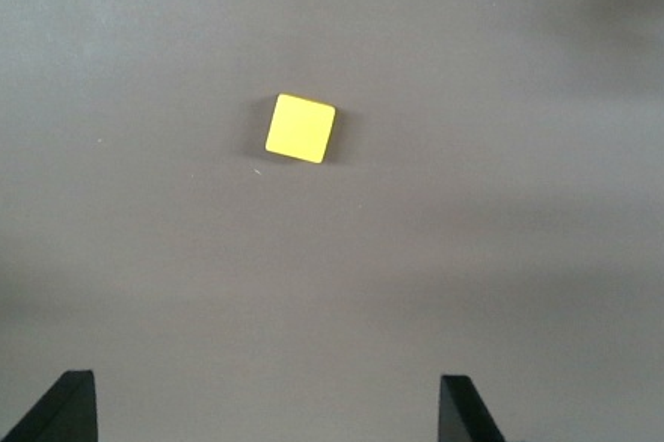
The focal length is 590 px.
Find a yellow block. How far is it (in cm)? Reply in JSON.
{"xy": [299, 133], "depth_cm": 49.7}
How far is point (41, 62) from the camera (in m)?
0.533
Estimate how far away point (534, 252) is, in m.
0.564
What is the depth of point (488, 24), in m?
0.529
